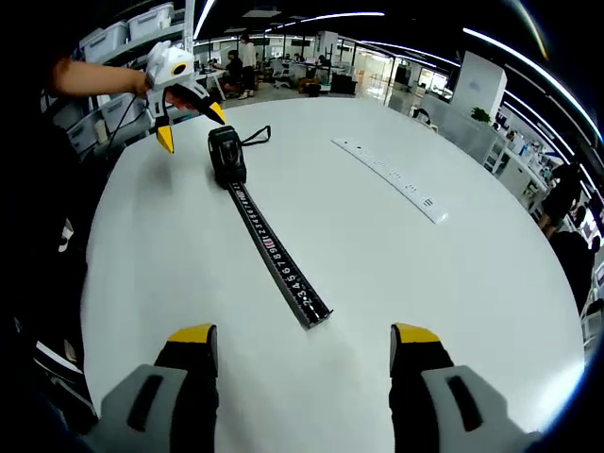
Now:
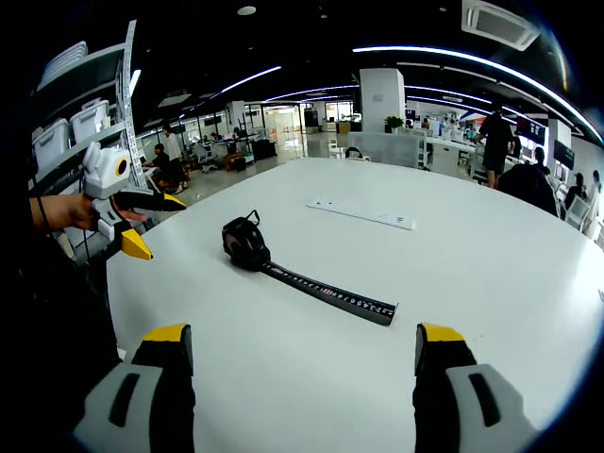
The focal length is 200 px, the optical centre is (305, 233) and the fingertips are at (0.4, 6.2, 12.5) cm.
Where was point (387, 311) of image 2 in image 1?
[315, 312]
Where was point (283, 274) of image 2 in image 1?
[243, 201]
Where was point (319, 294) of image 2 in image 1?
[259, 242]
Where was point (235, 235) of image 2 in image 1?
[212, 142]
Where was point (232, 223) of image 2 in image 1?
[217, 129]
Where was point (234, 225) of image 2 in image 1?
[216, 131]
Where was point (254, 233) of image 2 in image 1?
[227, 144]
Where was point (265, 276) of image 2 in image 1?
[229, 196]
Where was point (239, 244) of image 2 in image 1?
[213, 153]
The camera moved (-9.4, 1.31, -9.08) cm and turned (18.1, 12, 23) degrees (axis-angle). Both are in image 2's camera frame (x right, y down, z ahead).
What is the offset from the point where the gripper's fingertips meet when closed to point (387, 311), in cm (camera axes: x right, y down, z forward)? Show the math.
In image 1: (315, 312)
Lens distortion: too large to triangulate
Depth by eye ~ 23.3 cm
Right of the camera ~ 10.9 cm
Down from the camera ~ 10.4 cm
From the fingertips = (right, down, depth) - fingertips = (10.9, 10.4, 23.3) - (0.4, 6.2, 12.5) = (10.5, 4.2, 10.8) cm
Would the fingertips close on that exact spot? no
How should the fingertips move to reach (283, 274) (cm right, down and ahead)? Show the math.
In image 1: (243, 201)
Lens distortion: small
Without the rotation = (243, 201) rotated by (-18.1, -12, -23) degrees = (197, 303)
Shift in x = 197 - 283 = -86 px
Pixels from centre = 197 - 305 = -108 px
Depth = (focal length * move right - pixels from centre * move ahead) / shift = (200 * (-9.4) - (-108) * (-9.08)) / (-86) = (-1880 - 980.64) / (-86) = -2860.64 / (-86) = 33.3 cm
Right of the camera ~ -3.7 cm
Down from the camera ~ 7.0 cm
From the fingertips = (right, down, depth) - fingertips = (-3.7, 7.0, 33.3) - (0.4, 6.2, 12.5) = (-4.1, 0.8, 20.8) cm
Would the fingertips close on that exact spot? no
